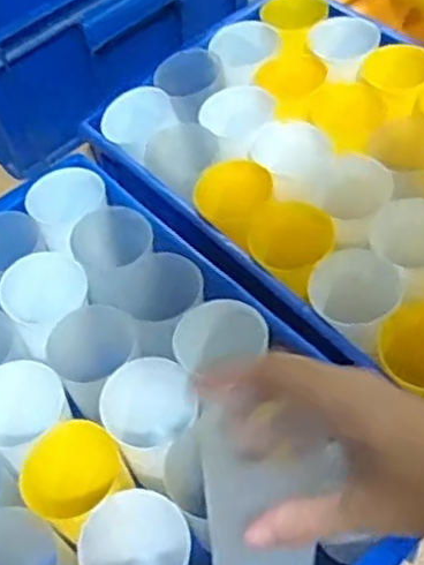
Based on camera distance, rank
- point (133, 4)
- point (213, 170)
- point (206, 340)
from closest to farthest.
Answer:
point (206, 340) < point (213, 170) < point (133, 4)

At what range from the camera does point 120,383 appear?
533 mm

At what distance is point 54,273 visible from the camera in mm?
580

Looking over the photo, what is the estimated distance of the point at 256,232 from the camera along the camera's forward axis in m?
0.607

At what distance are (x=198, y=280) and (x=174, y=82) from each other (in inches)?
9.35

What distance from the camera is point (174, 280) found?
57.2 centimetres

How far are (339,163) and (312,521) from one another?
328mm

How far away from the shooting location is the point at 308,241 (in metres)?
0.599

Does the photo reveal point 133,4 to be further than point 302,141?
Yes

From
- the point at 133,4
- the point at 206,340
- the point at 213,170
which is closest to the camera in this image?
the point at 206,340

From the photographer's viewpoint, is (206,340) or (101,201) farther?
(101,201)

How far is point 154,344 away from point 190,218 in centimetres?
11.0

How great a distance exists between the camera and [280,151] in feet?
2.058

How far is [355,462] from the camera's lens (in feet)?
1.169

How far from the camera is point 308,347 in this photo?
0.521 meters

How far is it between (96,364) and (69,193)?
0.465 feet

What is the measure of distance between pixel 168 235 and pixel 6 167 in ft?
0.925

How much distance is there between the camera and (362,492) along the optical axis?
13.90 inches

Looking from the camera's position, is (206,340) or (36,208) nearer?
(206,340)

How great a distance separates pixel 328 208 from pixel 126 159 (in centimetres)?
17.4

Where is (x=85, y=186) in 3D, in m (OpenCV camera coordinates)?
(-0.104, -0.079, 0.634)

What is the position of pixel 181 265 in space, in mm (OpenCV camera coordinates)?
(-23, -13, 573)

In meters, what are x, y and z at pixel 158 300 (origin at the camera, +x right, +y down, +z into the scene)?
(-0.039, 0.013, 0.570)
